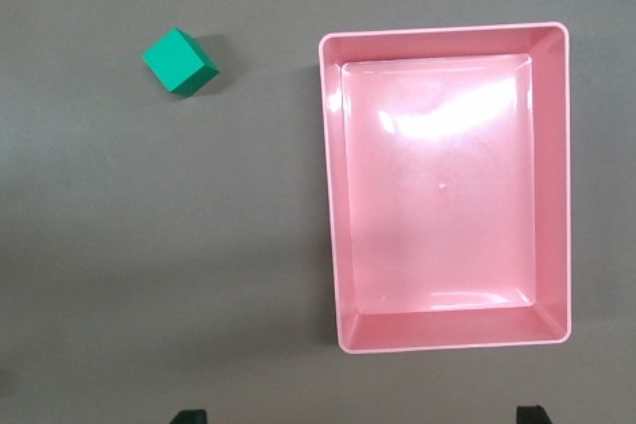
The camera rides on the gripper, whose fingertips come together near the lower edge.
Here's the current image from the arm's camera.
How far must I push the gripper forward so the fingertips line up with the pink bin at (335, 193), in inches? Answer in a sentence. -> It's 15.2 in.
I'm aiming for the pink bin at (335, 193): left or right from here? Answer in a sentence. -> I'd say left.
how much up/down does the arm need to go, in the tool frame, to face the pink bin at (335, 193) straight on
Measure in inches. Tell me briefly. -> About 1.9 in up.
